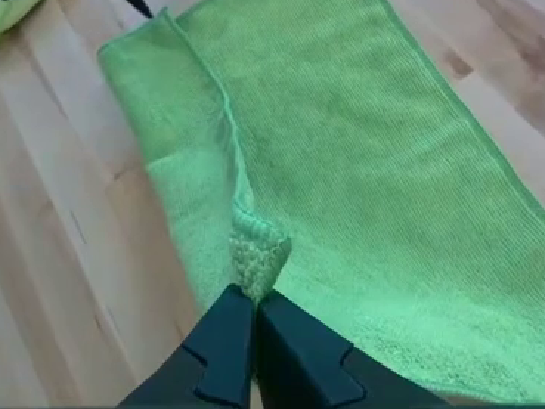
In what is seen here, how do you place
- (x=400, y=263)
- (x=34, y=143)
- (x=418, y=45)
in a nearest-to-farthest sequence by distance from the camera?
(x=400, y=263), (x=418, y=45), (x=34, y=143)

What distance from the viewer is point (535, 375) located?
0.272 m

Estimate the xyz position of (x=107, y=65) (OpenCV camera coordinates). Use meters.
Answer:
(-0.142, -0.119, 0.402)

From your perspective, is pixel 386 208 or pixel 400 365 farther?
pixel 386 208

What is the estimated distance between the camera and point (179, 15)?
40.1cm

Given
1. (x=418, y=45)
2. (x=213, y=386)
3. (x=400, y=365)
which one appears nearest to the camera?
(x=213, y=386)

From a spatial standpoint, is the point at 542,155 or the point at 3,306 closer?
the point at 542,155

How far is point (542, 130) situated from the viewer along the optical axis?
0.316 metres

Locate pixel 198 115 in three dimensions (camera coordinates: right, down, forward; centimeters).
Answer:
(-5.8, -6.8, 36.9)

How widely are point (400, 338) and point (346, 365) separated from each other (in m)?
0.234

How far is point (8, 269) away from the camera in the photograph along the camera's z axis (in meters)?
0.370

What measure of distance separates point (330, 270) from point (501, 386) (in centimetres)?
11.2

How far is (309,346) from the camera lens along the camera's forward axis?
0.076 meters

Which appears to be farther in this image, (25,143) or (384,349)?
(25,143)

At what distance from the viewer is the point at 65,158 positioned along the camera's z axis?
1.273 feet

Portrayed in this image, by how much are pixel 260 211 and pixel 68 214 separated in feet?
0.526

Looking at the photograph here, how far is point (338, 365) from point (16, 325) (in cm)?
36.1

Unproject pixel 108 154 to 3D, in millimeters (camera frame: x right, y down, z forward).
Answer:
(-134, -41, 380)

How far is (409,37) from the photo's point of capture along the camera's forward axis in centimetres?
35.3

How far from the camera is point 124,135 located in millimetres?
381

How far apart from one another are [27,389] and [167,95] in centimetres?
25.2

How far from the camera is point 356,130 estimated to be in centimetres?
34.0

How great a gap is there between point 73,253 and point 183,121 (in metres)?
0.135
